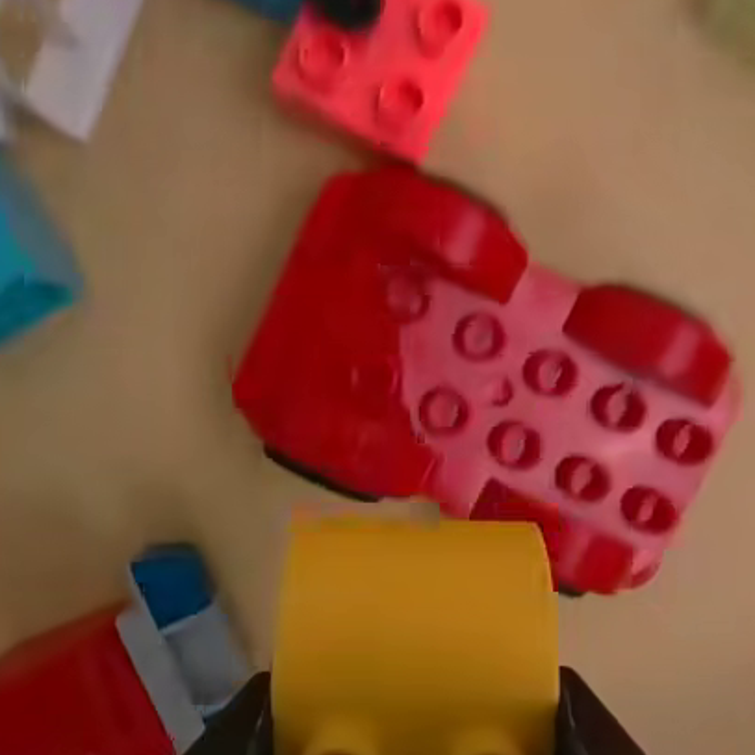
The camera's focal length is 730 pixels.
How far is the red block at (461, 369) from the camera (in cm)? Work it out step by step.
Physical size ≈ 9.0 cm
Endpoints: (279, 284), (701, 481)
Size in pixels = √((701 - 279)² + (481 - 284)²) = 466 px
Distance = focal length × physical size / size in pixels = 730 × 9.0 / 466 = 14.1 cm
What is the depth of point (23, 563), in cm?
15.7
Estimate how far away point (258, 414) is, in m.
0.14
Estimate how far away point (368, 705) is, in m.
0.08
